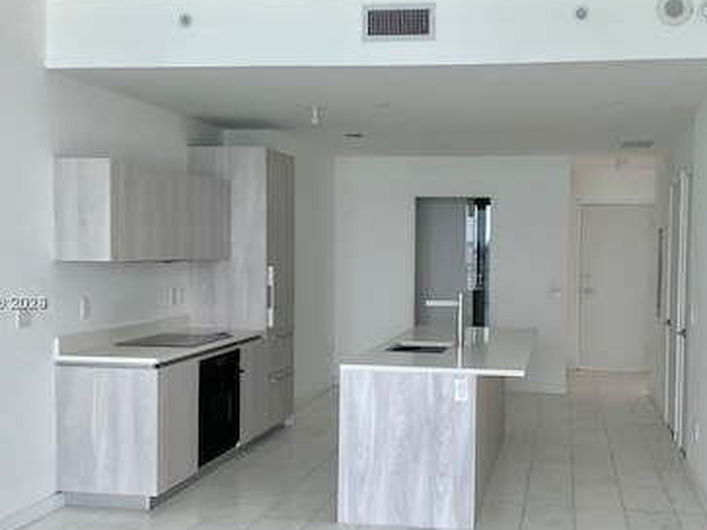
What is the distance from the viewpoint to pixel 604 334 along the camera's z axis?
10.7m

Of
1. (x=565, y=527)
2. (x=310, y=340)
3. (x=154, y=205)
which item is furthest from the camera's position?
(x=310, y=340)

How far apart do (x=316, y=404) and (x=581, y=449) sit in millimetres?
2822

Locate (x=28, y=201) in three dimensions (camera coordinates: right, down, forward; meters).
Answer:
(-1.69, -0.33, 4.76)

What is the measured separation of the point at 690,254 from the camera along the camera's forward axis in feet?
19.5

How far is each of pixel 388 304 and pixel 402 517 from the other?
4.85 m

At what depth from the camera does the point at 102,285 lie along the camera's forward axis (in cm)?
548

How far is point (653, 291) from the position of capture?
30.7ft

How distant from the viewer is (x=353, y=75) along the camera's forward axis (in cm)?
488

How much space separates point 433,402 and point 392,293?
189 inches

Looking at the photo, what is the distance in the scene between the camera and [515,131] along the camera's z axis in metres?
6.97

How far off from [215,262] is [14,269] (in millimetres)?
2144

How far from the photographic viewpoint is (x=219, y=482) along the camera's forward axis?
5.62 m

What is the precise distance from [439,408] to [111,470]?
1.86 meters

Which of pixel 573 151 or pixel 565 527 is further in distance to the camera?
pixel 573 151

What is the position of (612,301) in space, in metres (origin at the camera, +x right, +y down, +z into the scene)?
(3.19, 0.44, 10.64)

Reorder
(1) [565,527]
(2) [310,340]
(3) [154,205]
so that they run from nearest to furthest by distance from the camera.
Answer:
1. (1) [565,527]
2. (3) [154,205]
3. (2) [310,340]

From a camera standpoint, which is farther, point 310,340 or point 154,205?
point 310,340

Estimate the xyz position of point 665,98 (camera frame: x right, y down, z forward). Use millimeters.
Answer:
(1904, -1017, 5307)

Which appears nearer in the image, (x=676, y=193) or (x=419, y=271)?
(x=676, y=193)

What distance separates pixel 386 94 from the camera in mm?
5482

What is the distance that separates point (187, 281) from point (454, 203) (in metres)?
4.04

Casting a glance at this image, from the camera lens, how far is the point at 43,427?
491 cm
